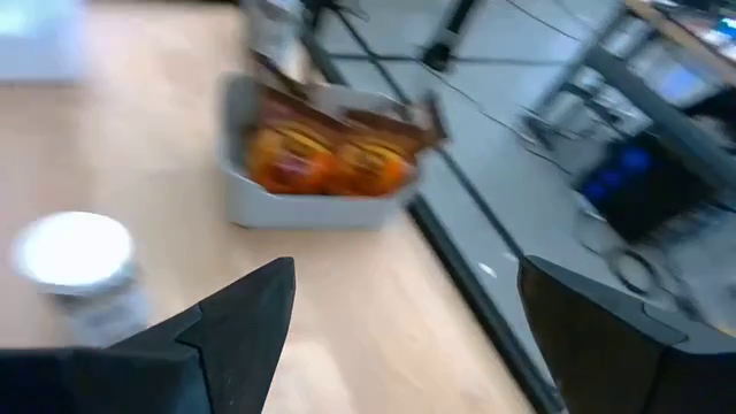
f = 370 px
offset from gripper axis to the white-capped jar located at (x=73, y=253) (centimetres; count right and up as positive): -17, -3
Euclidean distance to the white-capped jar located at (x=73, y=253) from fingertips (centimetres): 19
